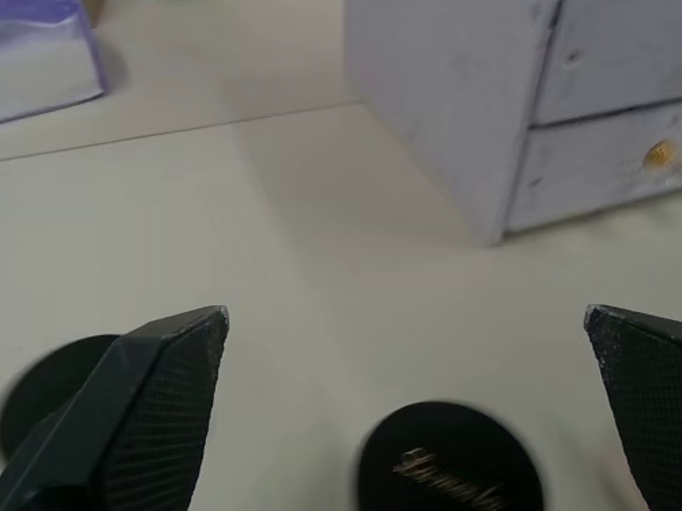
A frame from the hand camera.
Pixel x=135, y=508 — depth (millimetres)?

Roughly 62 mm.

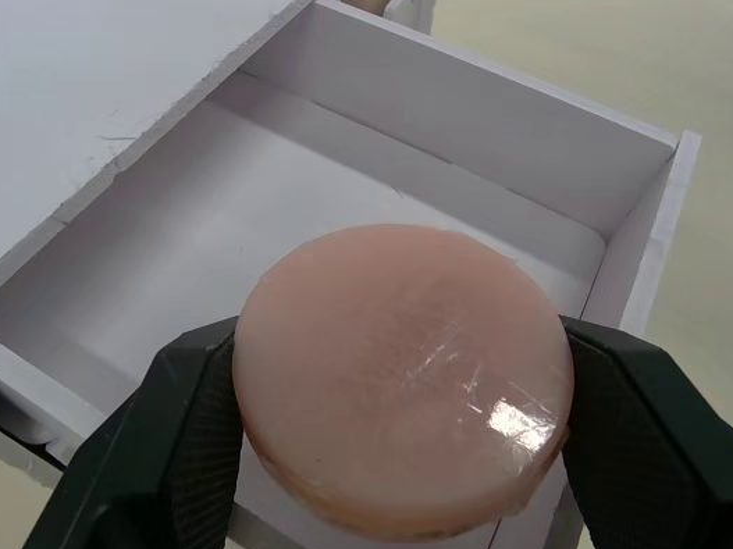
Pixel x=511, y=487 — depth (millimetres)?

Roughly 75 mm.

